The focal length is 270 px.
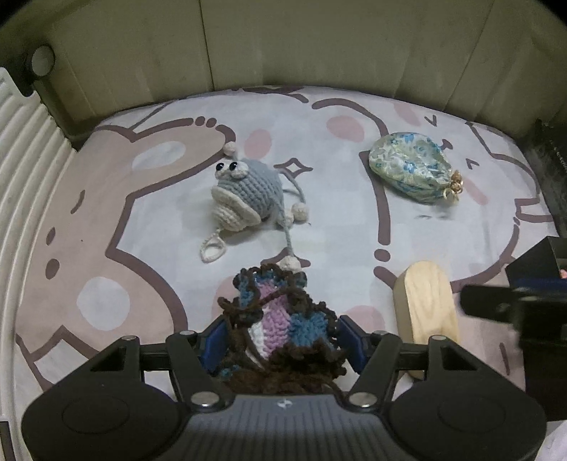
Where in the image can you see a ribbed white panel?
(23, 169)

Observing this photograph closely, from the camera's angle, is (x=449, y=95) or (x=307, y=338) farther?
(x=449, y=95)

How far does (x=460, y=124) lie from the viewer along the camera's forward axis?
32.7 cm

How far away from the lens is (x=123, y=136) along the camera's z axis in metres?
0.295

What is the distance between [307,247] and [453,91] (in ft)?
1.125

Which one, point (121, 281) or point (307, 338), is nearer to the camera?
point (307, 338)

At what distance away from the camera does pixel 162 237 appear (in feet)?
0.729

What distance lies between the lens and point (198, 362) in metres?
0.077

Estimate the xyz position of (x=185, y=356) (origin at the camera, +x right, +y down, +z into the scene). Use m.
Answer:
(-0.034, 0.042, 0.080)

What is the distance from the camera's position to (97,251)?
21.6 cm

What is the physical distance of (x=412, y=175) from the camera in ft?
0.768

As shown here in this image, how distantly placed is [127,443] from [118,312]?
0.607 feet

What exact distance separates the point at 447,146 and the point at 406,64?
0.411 ft

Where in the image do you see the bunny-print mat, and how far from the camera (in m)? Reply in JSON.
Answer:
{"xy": [338, 227], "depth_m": 0.229}

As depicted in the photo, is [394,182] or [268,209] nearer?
[268,209]

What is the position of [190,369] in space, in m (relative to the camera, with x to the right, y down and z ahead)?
(-0.029, 0.042, 0.072)

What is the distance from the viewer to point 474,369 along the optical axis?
62mm

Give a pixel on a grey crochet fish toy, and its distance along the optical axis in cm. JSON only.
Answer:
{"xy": [249, 194], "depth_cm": 19.3}

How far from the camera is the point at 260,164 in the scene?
8.12 inches

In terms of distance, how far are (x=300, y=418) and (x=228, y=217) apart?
0.535 feet

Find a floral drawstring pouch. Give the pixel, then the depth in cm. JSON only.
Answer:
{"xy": [410, 173], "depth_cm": 23.5}
